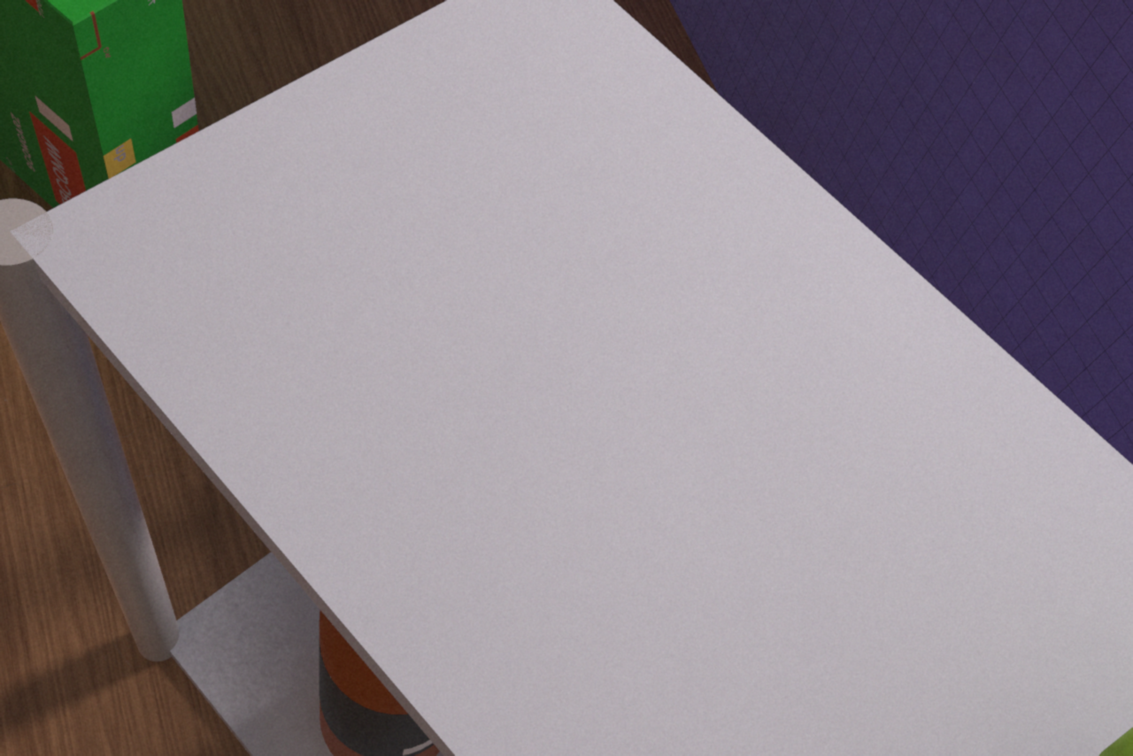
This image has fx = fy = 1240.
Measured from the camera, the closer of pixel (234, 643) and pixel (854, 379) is pixel (854, 379).
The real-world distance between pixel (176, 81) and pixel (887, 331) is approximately 38.7 cm.
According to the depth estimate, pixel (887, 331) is 32.7 cm from the camera.
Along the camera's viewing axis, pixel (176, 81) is 57.8 cm out.
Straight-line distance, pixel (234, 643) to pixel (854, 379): 35.9 cm.
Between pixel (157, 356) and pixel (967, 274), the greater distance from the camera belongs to pixel (967, 274).
